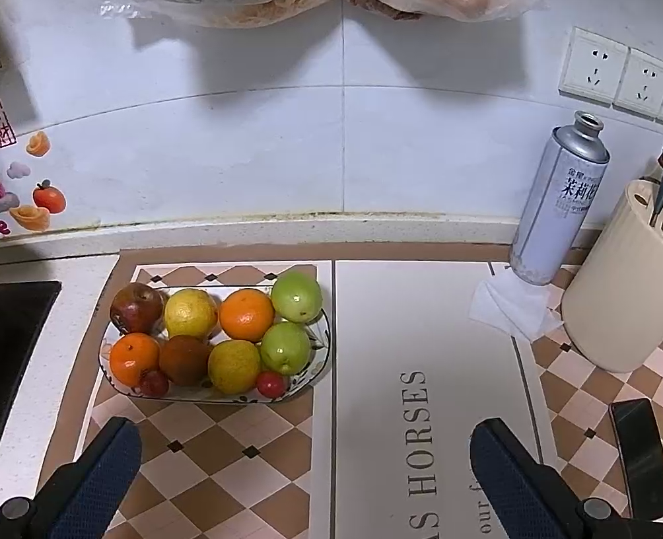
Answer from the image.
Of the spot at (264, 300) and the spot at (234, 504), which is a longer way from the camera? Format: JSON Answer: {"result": "spot at (264, 300)"}
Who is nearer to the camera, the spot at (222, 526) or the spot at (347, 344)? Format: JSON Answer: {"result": "spot at (222, 526)"}
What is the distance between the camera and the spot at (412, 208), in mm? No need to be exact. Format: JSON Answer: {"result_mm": 560}
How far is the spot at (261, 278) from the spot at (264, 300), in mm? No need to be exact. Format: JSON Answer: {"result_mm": 100}
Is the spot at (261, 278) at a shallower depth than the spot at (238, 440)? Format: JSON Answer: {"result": false}
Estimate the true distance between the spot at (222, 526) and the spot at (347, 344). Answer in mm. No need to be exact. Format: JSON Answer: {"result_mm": 246}
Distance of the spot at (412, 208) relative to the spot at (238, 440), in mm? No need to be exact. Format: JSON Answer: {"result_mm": 376}
